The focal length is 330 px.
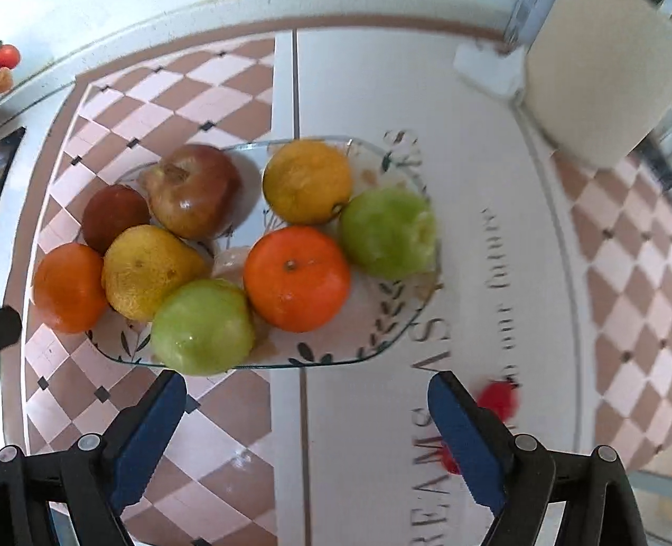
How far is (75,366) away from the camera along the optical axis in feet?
0.678

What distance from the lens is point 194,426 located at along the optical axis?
0.199 m

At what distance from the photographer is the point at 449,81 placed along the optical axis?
0.937 feet

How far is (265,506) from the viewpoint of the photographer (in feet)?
0.606

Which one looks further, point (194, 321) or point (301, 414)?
point (301, 414)

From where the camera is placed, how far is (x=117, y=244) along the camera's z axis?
16.5 cm

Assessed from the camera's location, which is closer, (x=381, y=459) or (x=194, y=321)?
(x=194, y=321)

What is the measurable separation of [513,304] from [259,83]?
305 mm

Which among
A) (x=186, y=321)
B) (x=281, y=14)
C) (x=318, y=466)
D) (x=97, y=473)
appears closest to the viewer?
(x=97, y=473)

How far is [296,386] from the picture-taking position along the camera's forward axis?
0.209 m

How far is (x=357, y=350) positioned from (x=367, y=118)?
200mm

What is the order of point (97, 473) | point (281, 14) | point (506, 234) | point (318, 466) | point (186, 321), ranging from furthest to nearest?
point (281, 14)
point (506, 234)
point (318, 466)
point (186, 321)
point (97, 473)

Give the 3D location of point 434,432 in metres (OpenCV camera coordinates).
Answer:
(0.071, 0.110, 0.201)

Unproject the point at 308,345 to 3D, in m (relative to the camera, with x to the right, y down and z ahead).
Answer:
(-0.017, 0.045, 0.198)

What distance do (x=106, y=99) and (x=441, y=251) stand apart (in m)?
0.416

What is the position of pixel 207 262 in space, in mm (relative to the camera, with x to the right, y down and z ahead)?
(-93, -8, 224)

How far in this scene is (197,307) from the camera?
6.17 inches

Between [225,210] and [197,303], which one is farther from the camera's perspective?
[225,210]

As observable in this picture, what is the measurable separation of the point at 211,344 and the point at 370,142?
0.665 feet

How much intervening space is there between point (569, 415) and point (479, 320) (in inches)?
4.88

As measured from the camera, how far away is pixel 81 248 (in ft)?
0.548

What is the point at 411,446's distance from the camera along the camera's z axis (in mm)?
198

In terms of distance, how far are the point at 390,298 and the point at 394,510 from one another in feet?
0.505
